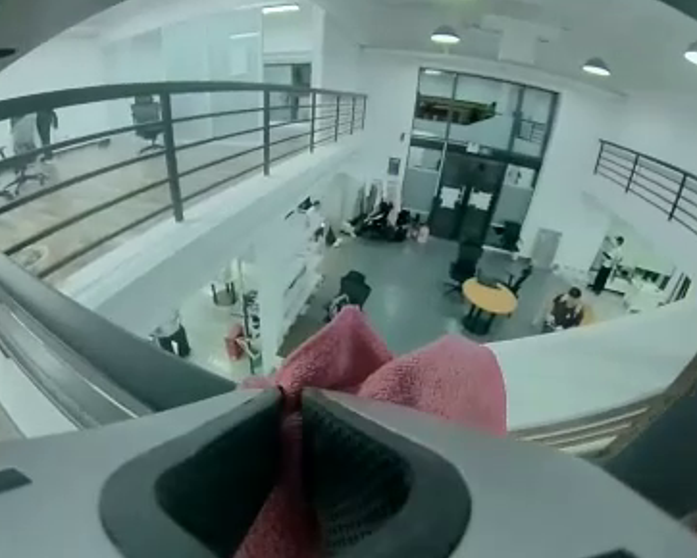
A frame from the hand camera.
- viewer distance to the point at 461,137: 7.24 m
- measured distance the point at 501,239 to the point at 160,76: 9.70 m
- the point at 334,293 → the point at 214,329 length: 2.48 m
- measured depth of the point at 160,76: 4.29 m
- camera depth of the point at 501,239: 8.37 m
